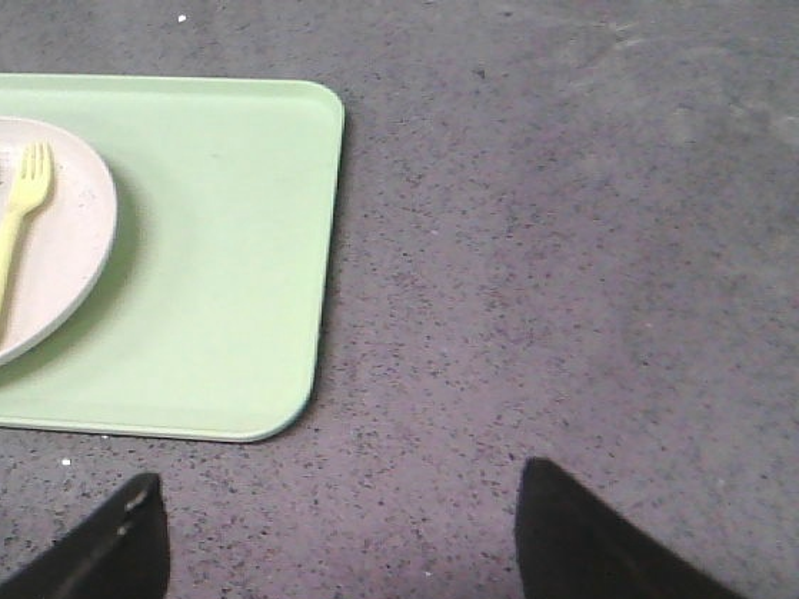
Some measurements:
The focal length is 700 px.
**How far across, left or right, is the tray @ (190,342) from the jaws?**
Around 8.4 centimetres to the left.

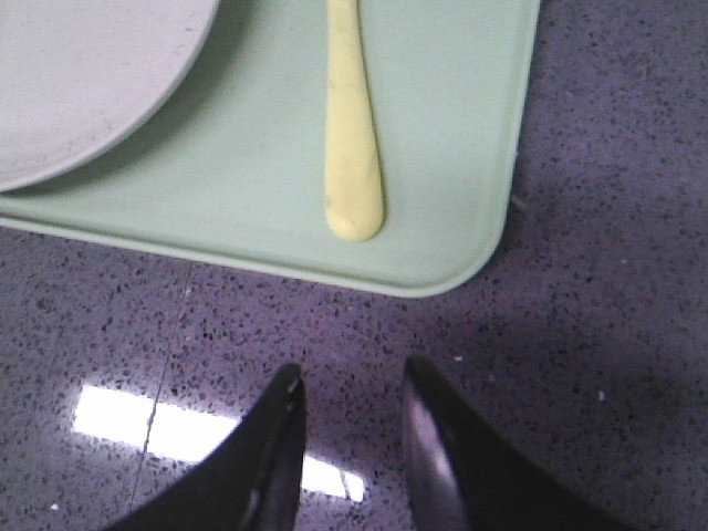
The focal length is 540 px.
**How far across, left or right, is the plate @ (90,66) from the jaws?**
Around 11.2 centimetres to the left.

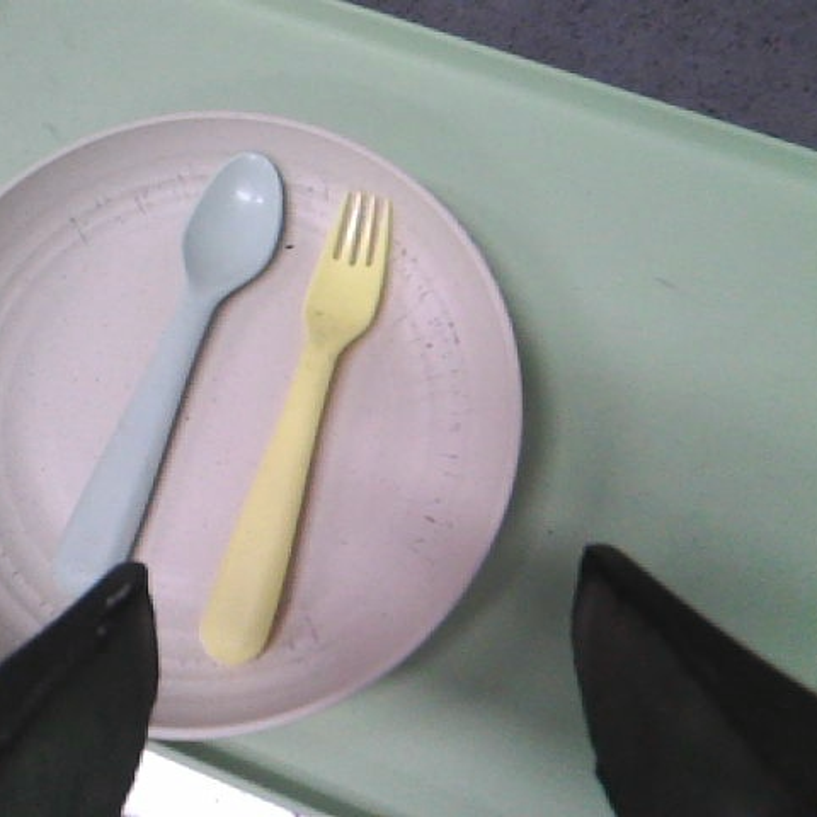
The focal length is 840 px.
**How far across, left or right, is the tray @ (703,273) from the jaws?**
Around 11.8 centimetres to the right.

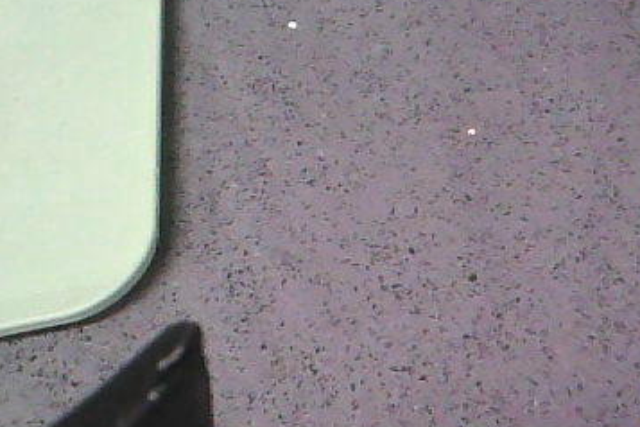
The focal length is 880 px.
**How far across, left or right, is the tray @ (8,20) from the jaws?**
Around 21.6 centimetres to the left.

